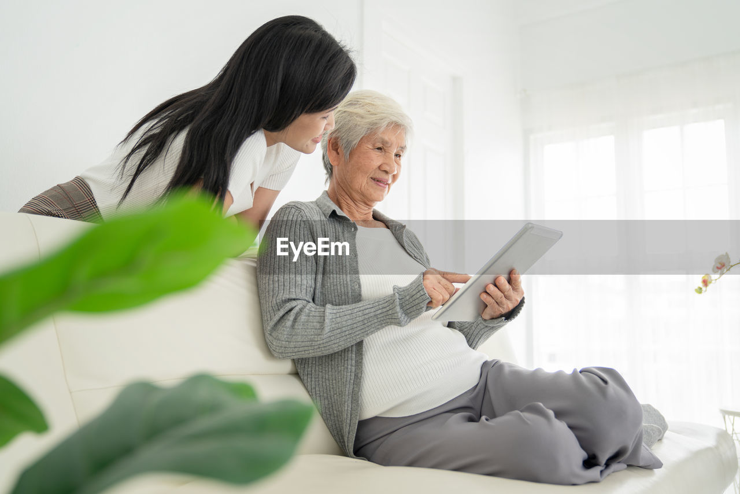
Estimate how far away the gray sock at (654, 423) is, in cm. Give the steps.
Edge pixels: (649, 403), (651, 448)
Physical size ≈ 11.6 cm
Apparent size = √((651 − 649)² + (448 − 403)²) = 45 px
Focal length ≈ 570 px
Distance from the camera = focal length × physical size ÷ apparent size = 570 × 11.6 ÷ 45 = 146.9 cm
